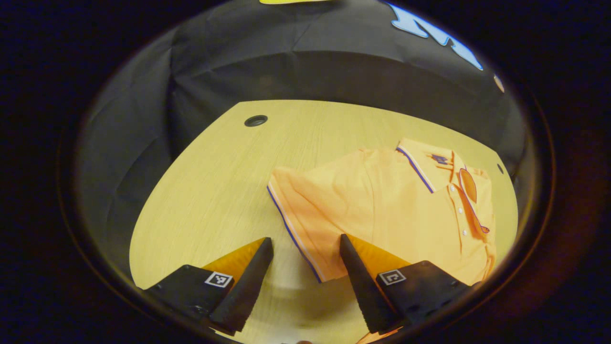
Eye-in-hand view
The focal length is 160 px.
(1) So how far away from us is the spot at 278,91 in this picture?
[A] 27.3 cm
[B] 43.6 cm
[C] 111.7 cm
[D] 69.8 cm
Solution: B
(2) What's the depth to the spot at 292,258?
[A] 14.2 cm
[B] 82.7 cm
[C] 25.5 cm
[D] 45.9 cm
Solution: A
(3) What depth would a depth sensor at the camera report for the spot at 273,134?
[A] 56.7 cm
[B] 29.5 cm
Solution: B
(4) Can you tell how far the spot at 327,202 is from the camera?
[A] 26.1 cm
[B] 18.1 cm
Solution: B
